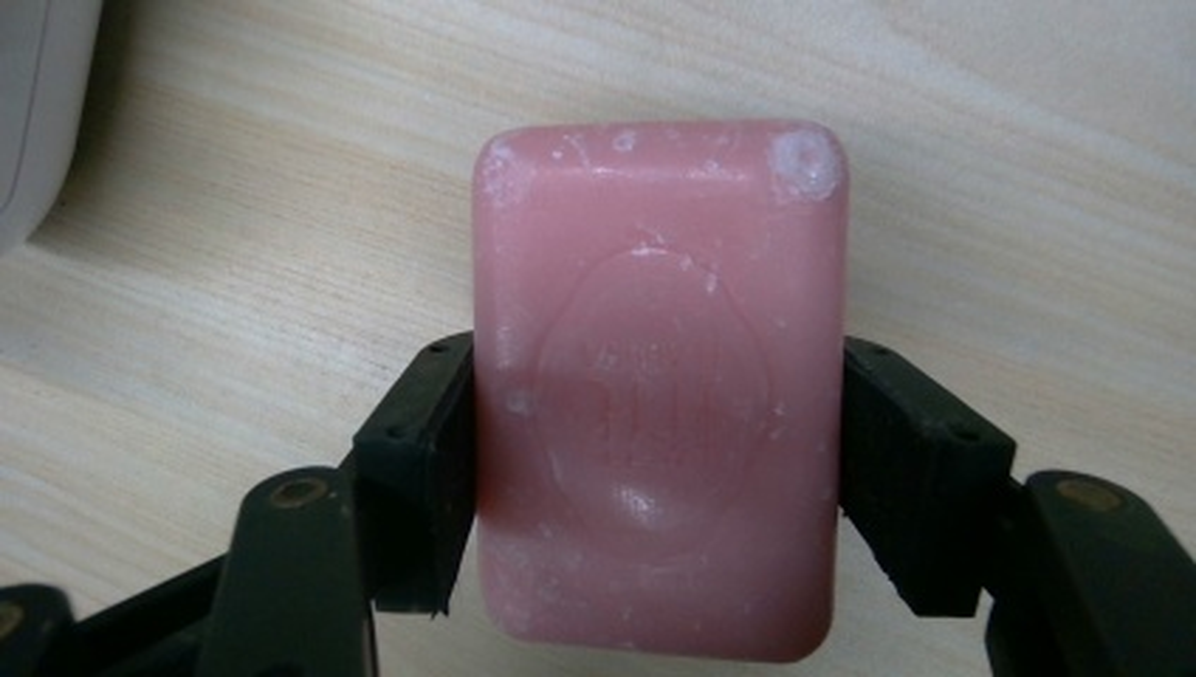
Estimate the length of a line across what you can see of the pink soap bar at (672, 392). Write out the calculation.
True span ≈ 4.8 cm
Endpoints: (478, 392), (839, 392)
Span in the image = 839 - 478 = 361 px
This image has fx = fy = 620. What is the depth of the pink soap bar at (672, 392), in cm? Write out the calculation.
Distance from the camera = focal length * true span / span in the image = 620 * 4.8 / 361 = 8.2 cm
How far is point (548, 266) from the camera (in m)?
0.080
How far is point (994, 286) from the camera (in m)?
0.122
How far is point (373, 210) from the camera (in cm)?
14.2
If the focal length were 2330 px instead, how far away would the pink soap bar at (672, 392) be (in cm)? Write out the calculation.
Distance from the camera = focal length * true span / span in the image = 2330 * 4.8 / 361 = 31.0 cm
